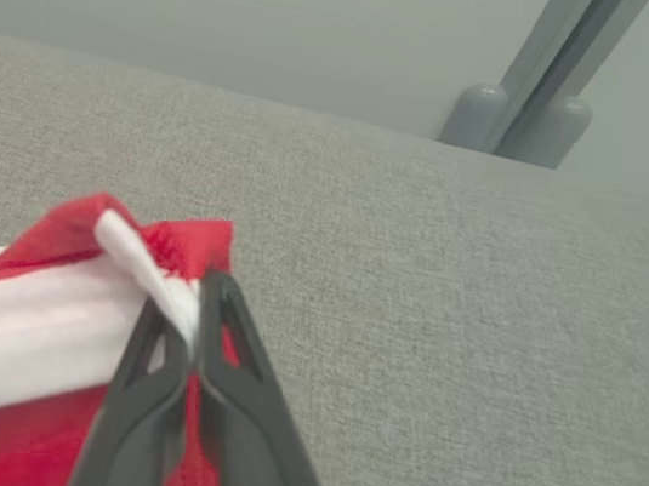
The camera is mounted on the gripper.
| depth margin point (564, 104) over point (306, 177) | 322 millimetres |
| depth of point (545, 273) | 237 millimetres |
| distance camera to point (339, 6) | 515 millimetres |
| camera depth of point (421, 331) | 203 millimetres |
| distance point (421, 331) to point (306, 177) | 75 millimetres |
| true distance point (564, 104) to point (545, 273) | 369 millimetres |
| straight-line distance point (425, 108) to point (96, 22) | 321 millimetres |
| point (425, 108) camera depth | 585 millimetres |
